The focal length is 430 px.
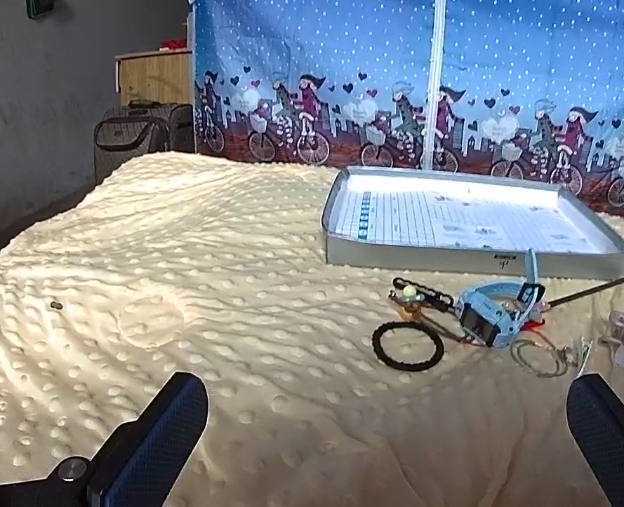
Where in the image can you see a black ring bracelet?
[407, 346]

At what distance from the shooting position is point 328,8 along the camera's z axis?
1060 millimetres

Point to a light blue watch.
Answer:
(490, 317)

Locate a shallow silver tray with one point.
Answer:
(606,250)

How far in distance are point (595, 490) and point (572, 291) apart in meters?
0.27

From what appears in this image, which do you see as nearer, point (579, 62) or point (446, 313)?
point (446, 313)

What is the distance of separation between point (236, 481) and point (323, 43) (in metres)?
1.15

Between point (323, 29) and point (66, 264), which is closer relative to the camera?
point (66, 264)

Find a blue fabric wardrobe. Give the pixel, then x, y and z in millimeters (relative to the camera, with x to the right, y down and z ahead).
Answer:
(444, 12), at (322, -635, 964)

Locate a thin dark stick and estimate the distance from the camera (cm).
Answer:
(588, 292), 37.8 cm

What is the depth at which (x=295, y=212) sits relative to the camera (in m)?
0.53

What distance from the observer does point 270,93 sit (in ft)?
3.99

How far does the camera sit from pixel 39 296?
32.4cm

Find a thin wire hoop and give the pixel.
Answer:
(537, 359)

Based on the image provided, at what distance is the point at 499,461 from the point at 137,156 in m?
1.42

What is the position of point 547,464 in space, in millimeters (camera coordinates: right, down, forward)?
(124, 118, 191)

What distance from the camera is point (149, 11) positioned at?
241.4 centimetres

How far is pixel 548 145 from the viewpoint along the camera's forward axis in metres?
1.00

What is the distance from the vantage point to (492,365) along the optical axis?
296mm

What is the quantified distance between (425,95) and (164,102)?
1028 millimetres

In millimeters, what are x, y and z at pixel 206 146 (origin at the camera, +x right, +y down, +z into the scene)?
(-363, -354, 1402)

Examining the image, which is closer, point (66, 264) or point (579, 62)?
point (66, 264)

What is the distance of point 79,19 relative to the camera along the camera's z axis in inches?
76.22
